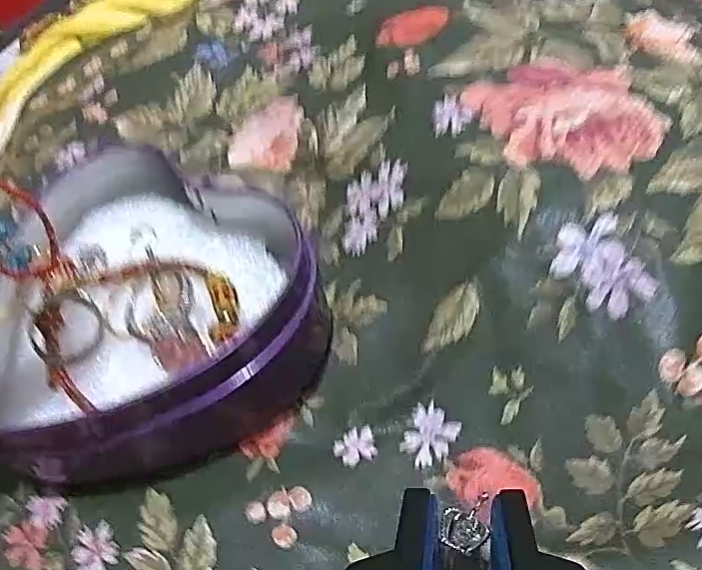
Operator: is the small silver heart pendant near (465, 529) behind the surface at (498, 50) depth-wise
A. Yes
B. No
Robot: B. No
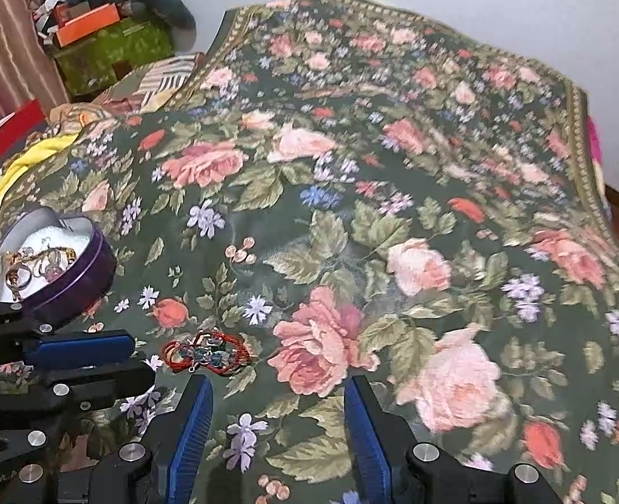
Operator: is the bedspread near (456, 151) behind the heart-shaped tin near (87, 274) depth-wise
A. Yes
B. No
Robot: A. Yes
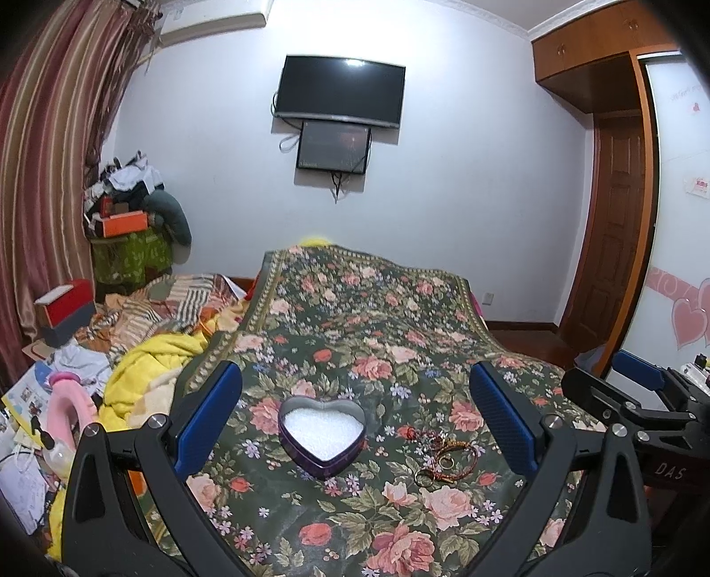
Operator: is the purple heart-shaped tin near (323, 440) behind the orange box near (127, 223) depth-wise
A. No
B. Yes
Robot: A. No
